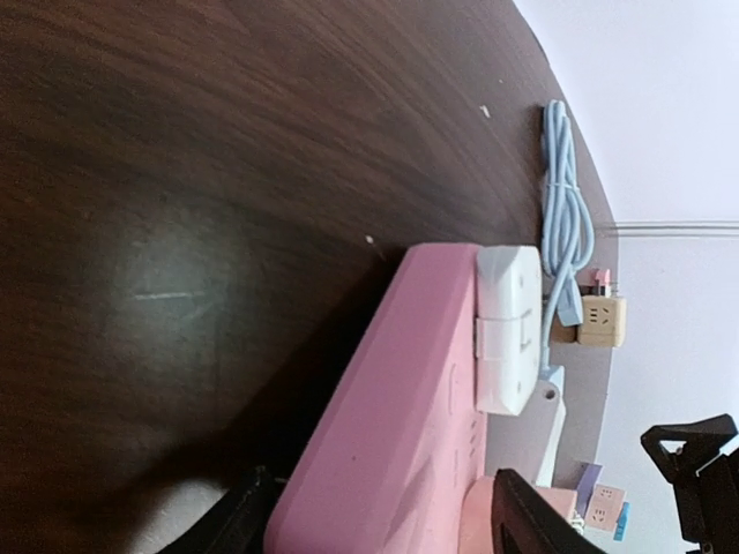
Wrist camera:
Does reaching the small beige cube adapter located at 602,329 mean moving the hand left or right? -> Right
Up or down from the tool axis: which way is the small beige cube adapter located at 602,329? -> Down
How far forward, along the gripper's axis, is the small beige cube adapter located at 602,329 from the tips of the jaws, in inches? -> Around 11.3 inches
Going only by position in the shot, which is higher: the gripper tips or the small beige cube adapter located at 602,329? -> The small beige cube adapter located at 602,329
